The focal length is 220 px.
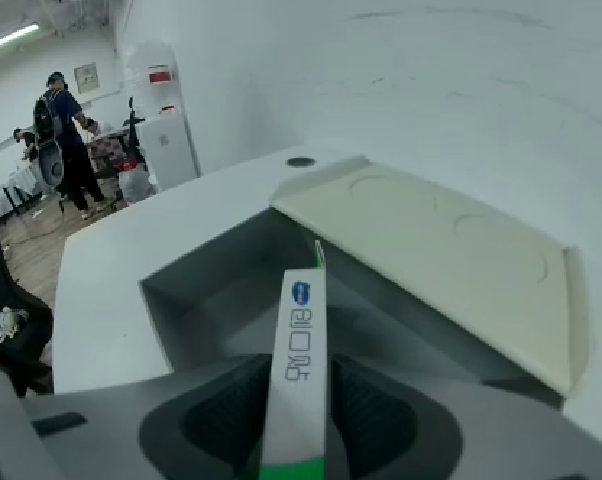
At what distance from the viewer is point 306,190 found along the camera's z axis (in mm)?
197

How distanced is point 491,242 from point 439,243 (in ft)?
0.150

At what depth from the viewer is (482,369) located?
0.101 metres

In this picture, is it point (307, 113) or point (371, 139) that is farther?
point (307, 113)

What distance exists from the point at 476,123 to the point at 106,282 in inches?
21.72

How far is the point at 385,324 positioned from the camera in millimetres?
157

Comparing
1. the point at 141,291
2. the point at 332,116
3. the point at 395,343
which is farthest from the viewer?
the point at 332,116

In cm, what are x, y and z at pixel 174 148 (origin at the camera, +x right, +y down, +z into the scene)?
(-77.6, -57.4, 117.8)

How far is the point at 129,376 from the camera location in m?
0.118

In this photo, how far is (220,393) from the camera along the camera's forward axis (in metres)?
0.064

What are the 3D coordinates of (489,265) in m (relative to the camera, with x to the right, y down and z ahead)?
(0.122, 0.015, 0.114)

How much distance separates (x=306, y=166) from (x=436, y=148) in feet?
0.814

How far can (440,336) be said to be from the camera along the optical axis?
0.121 meters

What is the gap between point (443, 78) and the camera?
270mm

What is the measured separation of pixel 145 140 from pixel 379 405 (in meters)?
1.506

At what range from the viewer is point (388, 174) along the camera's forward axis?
0.714 ft

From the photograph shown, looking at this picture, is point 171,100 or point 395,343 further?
point 171,100

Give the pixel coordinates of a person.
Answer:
(70, 156)
